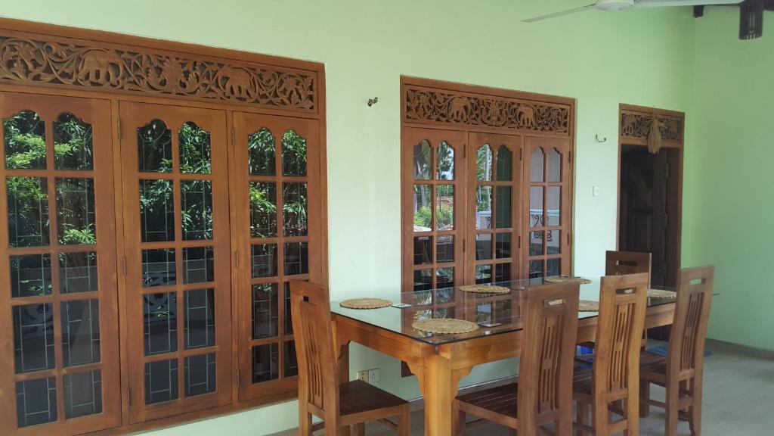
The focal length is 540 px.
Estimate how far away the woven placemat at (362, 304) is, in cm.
320.5
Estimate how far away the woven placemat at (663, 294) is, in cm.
360.0
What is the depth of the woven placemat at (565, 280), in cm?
419.9
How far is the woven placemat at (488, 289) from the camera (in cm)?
368.6
